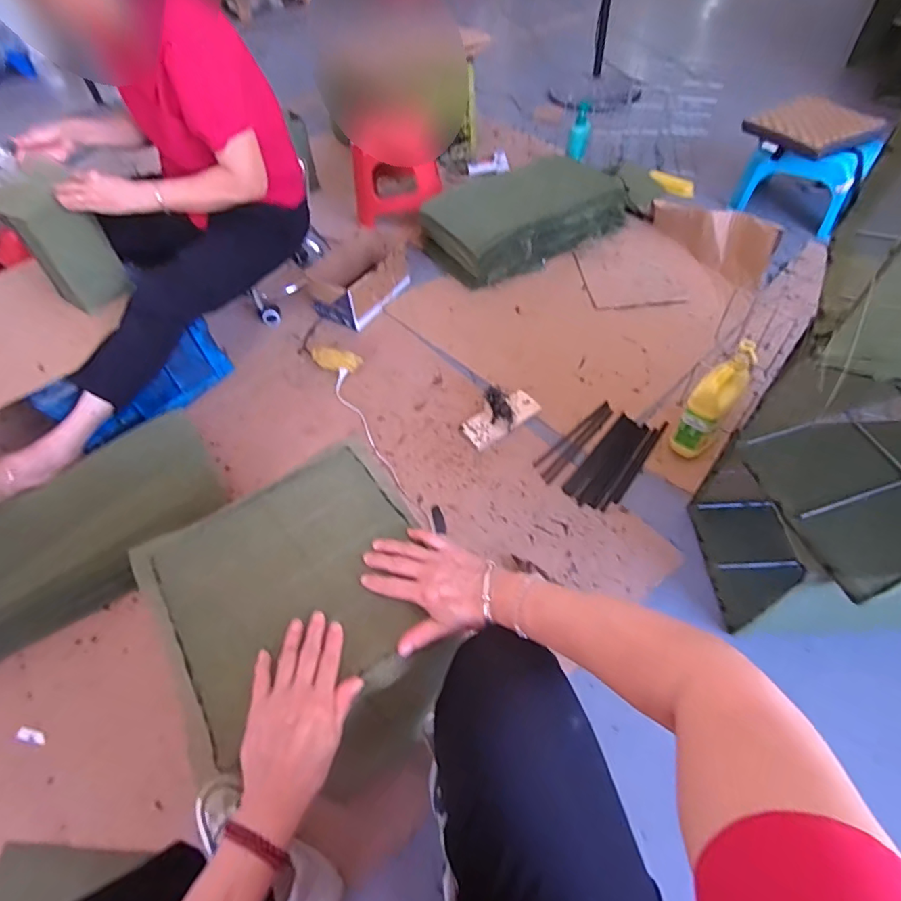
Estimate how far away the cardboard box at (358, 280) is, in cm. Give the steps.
Opposite edges: (319, 315), (403, 239)
True size ~ 33.6 cm
Size in the image = sqrt((403 - 319)**2 + (315 - 239)**2) = 113 px
Focal length ~ 490 px
Distance from the camera = focal length * true size / size in the image = 490 * 33.6 / 113 = 145.7 cm
